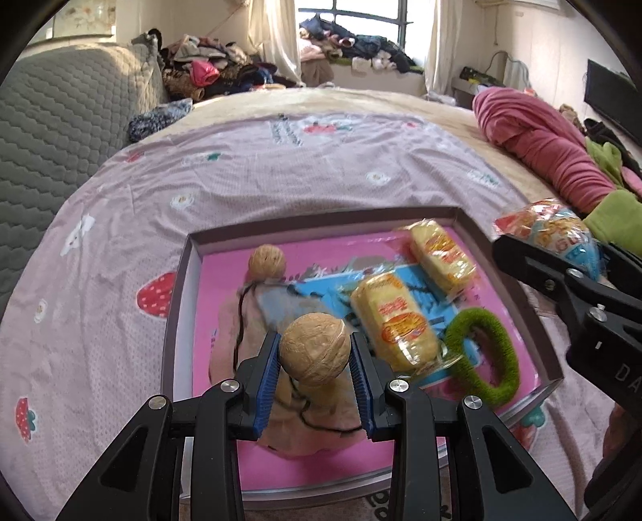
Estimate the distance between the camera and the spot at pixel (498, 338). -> 6.3 inches
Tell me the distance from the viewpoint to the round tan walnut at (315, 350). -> 4.0 inches
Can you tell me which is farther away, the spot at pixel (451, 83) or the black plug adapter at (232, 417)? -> black plug adapter not visible
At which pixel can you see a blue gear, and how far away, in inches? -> not in frame
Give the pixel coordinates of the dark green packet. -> not in view
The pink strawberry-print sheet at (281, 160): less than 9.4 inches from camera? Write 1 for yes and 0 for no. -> 0
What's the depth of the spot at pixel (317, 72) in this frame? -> 70.0 inches
